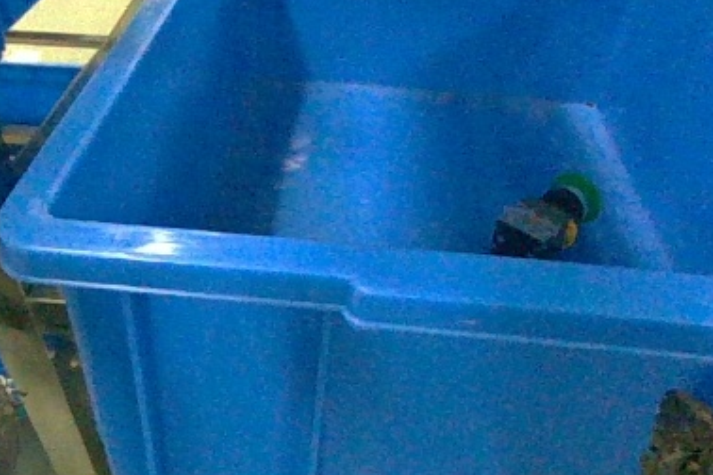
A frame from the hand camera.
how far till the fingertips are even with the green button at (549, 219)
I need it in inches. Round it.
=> Something like 14in.
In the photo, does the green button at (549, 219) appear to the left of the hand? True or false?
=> false
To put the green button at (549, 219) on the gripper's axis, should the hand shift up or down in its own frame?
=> Go down.
